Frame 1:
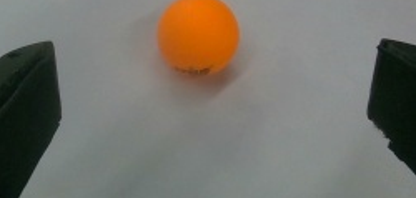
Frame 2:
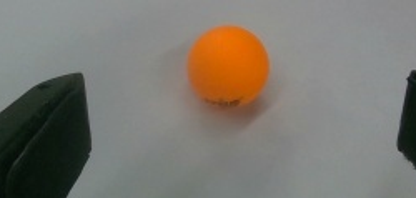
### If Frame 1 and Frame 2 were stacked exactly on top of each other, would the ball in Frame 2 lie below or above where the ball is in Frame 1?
Below

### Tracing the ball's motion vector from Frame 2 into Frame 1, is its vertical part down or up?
Up

